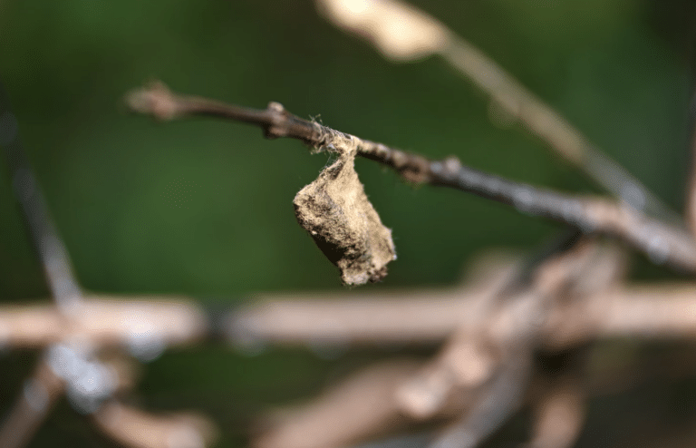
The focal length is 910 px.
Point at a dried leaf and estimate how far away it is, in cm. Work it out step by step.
Position in the image: (346, 220)
Edges: (333, 144), (370, 280)
Span in the image = sqrt((370 - 333)**2 + (280 - 144)**2) = 141 px
Physical span ~ 1.9 cm
Depth = focal length * physical span / span in the image = 910 * 1.9 / 141 = 12.3 cm
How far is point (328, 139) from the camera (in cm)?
12.1
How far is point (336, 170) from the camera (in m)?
0.121
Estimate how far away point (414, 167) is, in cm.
13.7
